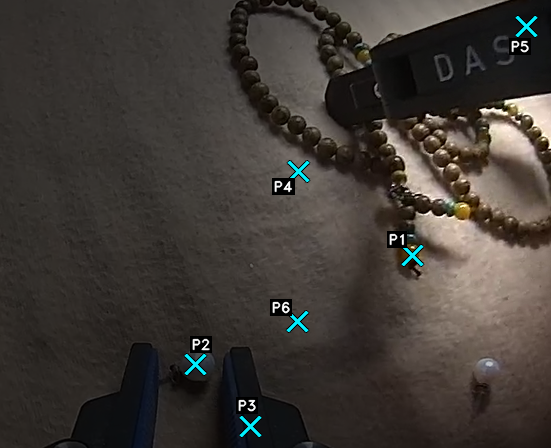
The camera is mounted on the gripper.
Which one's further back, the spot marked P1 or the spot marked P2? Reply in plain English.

The spot marked P1, I'd say.

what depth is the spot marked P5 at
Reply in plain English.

Looks like 76 mm.

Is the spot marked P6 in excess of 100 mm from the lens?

Yes.

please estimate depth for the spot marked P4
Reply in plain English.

Looks like 161 mm.

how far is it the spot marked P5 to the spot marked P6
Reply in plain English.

Approximately 96 mm.

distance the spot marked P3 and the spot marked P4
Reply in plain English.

Roughly 93 mm in a straight line.

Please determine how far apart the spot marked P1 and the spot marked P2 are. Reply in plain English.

The distance is about 77 mm.

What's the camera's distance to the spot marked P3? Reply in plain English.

Estimated at 87 mm.

